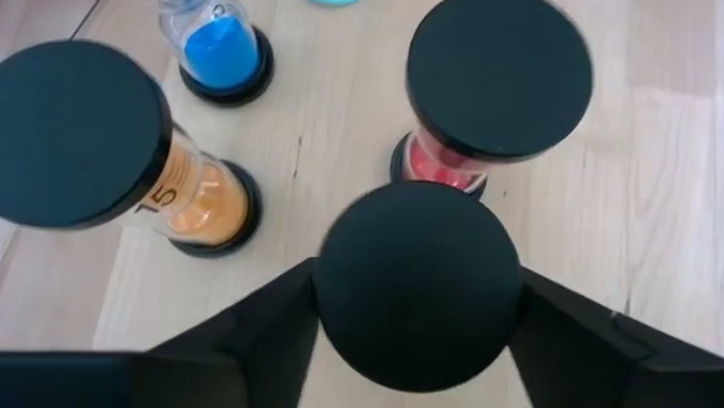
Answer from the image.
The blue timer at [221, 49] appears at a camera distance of 0.18 meters.
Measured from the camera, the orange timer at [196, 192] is 0.13 meters away.
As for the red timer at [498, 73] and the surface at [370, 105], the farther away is the surface at [370, 105].
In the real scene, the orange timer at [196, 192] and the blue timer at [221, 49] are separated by 0.08 meters, point to point.
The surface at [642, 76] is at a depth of 0.20 meters.
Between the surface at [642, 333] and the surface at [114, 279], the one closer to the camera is the surface at [642, 333].
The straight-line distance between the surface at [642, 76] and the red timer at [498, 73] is 0.16 meters.
